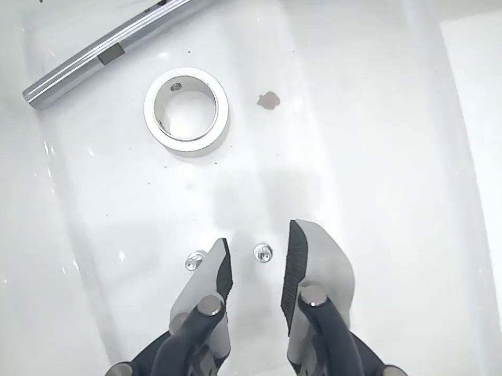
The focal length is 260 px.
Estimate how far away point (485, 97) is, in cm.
17.5
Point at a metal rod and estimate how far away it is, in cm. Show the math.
Location: (132, 37)
Edges: (125, 22), (139, 45)
Apparent size = sqrt((139 - 125)^2 + (45 - 22)^2) = 27 px
Real size ≈ 1.5 cm
Distance = focal length * real size / apparent size = 260 * 1.5 / 27 = 14.4 cm
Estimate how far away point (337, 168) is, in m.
0.169
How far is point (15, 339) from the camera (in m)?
0.160
